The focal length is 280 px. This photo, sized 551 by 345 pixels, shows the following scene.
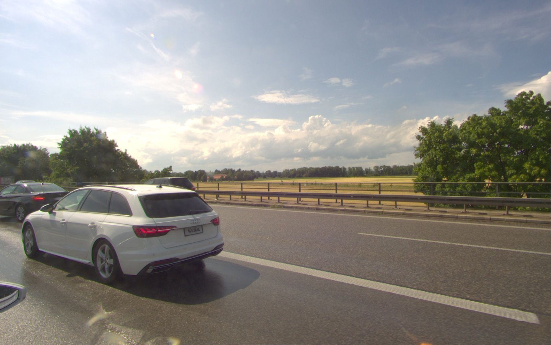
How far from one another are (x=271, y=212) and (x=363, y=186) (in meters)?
5.33

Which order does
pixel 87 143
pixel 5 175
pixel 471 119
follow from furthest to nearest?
pixel 5 175
pixel 87 143
pixel 471 119

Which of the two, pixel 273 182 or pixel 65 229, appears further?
pixel 273 182

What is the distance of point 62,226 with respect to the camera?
15.8 ft

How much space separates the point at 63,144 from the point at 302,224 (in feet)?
144

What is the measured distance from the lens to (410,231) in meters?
8.14

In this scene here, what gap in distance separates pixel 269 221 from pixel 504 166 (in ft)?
50.7

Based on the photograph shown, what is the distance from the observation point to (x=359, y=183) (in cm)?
1487

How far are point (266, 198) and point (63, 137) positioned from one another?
1463 inches

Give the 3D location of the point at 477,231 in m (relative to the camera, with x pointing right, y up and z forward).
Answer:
(5.89, -1.49, 8.21)

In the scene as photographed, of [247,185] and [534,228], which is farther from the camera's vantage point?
[247,185]

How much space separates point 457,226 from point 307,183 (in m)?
8.77

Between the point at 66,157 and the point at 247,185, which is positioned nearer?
the point at 247,185

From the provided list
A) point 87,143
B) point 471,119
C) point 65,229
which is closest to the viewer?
point 65,229

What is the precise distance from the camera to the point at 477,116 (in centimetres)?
1800

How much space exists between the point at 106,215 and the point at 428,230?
27.1 ft

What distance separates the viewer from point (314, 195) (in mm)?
15152

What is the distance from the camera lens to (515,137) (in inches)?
600

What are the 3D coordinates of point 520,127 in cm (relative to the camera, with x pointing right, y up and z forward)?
(1602, 316, 1848)

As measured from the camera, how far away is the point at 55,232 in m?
4.96

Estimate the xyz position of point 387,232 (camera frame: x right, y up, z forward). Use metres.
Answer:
(3.17, -1.49, 8.01)

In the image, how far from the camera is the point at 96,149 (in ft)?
130

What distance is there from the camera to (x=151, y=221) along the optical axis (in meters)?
3.84
